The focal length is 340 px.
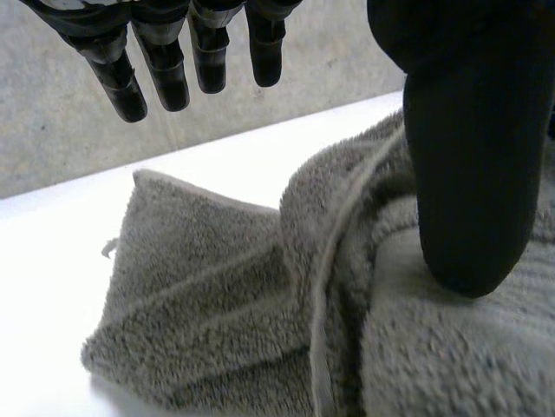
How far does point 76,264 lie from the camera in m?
0.36

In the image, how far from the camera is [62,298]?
315mm

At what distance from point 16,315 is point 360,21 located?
873 mm

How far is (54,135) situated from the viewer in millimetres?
598

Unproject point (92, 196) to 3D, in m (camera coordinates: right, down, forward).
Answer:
(-0.293, -0.023, 0.533)

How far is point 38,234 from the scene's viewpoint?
0.43m

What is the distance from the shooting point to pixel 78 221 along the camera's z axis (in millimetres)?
457

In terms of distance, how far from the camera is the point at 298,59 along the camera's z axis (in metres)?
0.77

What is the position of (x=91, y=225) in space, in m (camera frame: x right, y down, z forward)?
(-0.242, 0.018, 0.438)

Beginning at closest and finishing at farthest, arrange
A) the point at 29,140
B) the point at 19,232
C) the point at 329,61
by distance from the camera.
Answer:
the point at 19,232, the point at 29,140, the point at 329,61

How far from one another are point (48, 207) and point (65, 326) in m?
0.31

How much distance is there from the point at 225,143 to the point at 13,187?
1.267ft

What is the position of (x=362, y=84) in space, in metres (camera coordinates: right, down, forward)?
(0.217, -0.327, 0.877)

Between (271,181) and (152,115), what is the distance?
323 millimetres

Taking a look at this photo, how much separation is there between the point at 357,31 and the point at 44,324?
2.795 feet

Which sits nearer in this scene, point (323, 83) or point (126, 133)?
point (126, 133)

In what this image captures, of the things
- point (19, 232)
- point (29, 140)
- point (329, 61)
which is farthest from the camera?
point (329, 61)

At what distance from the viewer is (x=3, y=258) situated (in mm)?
389

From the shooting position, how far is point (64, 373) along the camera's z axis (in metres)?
0.25

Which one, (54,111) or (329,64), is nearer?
(54,111)

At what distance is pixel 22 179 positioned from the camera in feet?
1.95

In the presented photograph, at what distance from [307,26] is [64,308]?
0.73 metres

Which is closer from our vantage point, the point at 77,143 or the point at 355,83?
the point at 77,143
